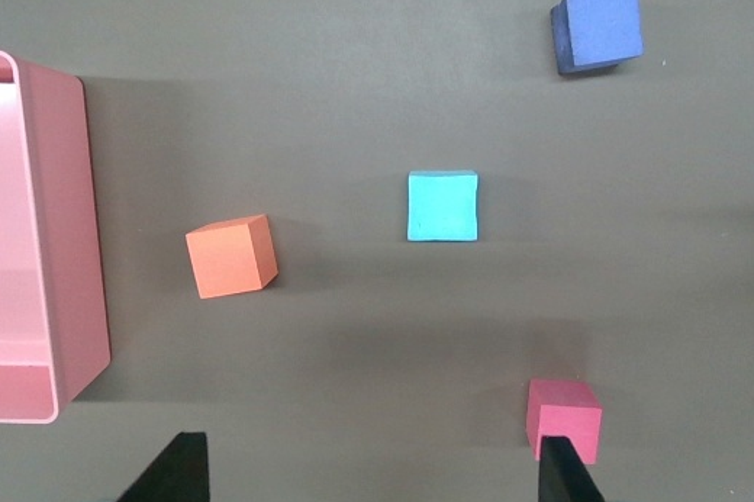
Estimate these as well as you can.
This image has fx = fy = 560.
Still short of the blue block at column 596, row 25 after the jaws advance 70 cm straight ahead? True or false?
False.

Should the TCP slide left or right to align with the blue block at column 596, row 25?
Right.

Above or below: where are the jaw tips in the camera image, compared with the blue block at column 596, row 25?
Below.

